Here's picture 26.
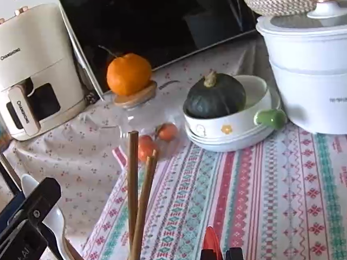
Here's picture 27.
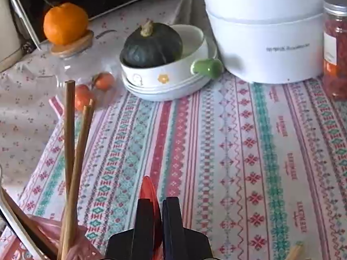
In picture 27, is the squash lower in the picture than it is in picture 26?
no
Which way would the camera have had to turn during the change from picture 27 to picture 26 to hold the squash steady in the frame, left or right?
right
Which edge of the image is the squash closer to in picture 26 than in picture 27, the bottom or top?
bottom
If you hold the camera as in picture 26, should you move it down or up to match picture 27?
down
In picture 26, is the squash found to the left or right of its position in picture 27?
right
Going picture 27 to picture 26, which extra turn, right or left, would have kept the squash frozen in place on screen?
right
